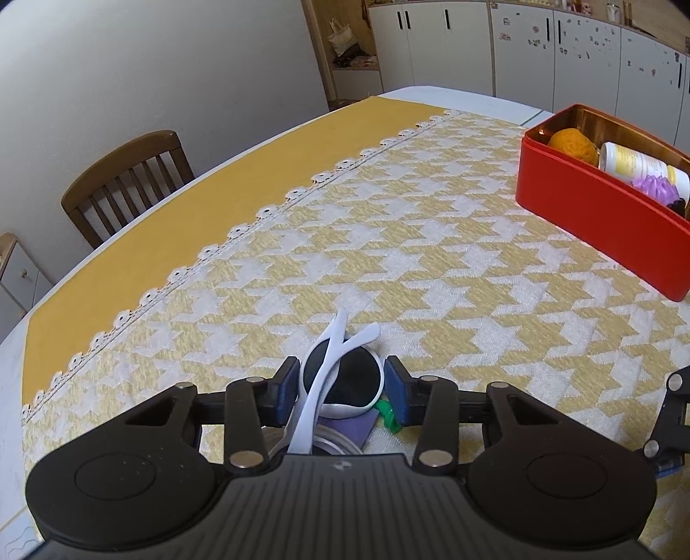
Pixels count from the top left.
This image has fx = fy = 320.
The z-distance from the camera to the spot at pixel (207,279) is 10.1 inches.
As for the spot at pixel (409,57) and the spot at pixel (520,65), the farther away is the spot at pixel (409,57).
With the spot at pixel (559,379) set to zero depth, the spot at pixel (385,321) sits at 2.1 inches.
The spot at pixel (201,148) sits 38.5 inches from the camera.
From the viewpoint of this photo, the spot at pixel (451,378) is 6.4 inches away.
